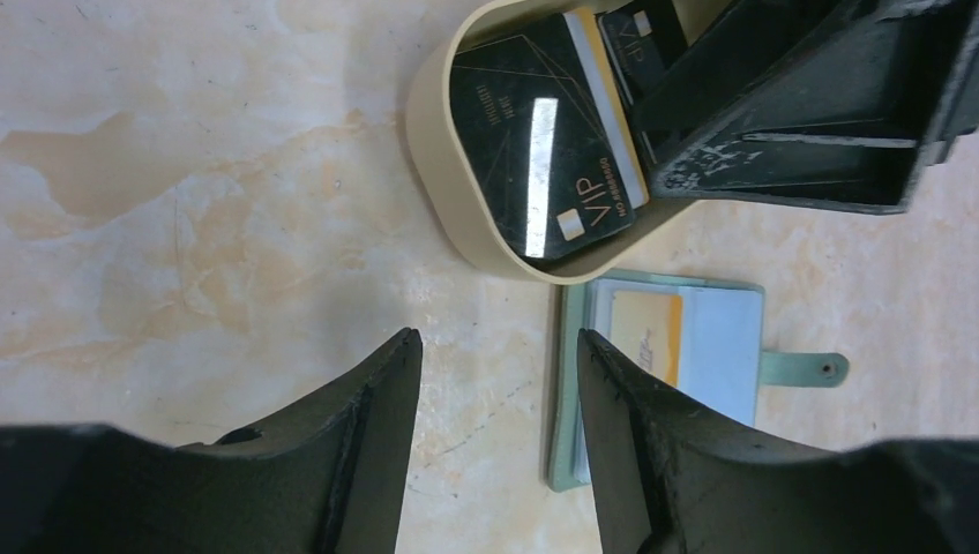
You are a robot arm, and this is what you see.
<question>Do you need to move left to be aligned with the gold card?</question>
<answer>no</answer>
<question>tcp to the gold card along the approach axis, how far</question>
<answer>6.5 cm</answer>
